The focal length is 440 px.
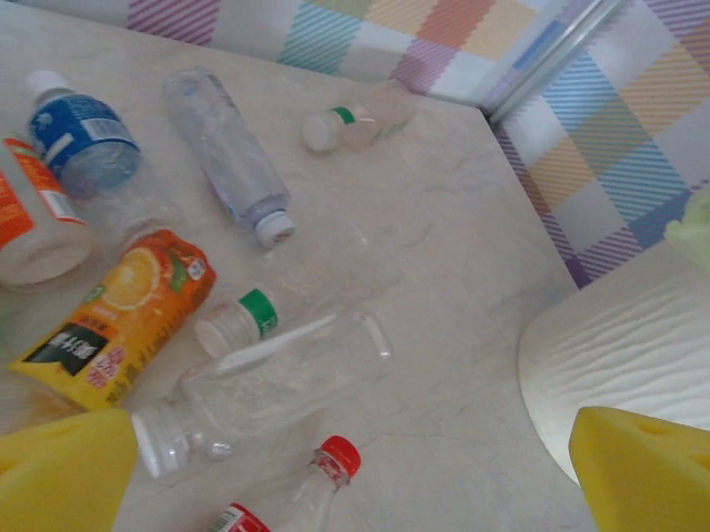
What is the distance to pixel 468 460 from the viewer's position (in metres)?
0.392

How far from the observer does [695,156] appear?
56.3 cm

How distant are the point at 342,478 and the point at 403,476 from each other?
85mm

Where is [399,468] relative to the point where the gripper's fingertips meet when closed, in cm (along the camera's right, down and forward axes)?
(4.1, 13.0, 26.4)

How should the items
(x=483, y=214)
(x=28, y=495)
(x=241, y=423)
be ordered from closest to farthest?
(x=28, y=495) → (x=241, y=423) → (x=483, y=214)

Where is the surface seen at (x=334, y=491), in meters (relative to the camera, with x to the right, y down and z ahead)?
(-0.009, 0.150, 0.290)

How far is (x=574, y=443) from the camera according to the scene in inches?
3.66

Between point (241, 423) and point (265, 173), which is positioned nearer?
point (241, 423)

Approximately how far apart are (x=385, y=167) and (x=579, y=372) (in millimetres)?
315

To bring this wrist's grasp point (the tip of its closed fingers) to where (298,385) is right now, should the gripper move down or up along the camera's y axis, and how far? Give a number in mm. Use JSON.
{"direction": "down", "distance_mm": 35}

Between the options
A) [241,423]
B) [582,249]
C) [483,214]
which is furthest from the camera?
[582,249]

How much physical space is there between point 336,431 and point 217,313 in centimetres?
13.6

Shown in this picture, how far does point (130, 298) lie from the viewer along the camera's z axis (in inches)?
10.39

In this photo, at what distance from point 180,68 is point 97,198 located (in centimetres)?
22.5

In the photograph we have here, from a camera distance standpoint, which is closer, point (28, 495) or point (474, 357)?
point (28, 495)

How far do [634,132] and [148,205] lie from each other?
25.69 inches

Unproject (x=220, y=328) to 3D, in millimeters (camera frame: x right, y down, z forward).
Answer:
(-88, 42, 297)

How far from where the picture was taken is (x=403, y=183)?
0.548 m

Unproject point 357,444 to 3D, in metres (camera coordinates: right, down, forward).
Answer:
(0.007, 0.143, 0.351)

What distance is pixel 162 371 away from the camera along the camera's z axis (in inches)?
12.12

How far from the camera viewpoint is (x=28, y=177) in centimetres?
27.0

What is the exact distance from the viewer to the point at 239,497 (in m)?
0.292

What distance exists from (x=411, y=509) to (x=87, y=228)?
0.316 m

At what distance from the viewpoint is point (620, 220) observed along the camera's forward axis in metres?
0.641

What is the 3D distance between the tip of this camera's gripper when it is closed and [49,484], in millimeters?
54

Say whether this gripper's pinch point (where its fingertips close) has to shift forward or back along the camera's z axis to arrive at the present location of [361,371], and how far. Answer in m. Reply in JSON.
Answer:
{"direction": "forward", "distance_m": 0.195}

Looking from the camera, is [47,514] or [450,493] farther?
[450,493]
